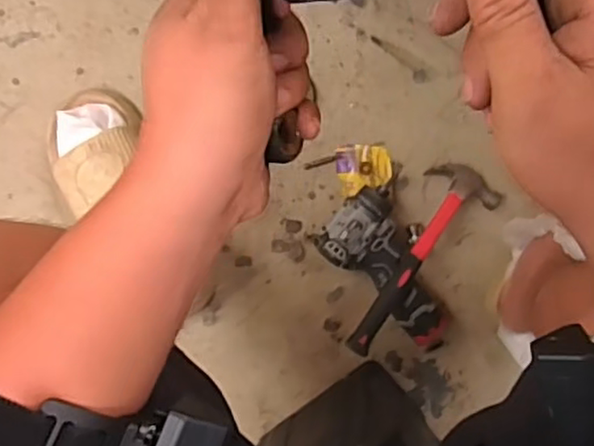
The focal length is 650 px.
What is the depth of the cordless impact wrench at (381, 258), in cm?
85.7
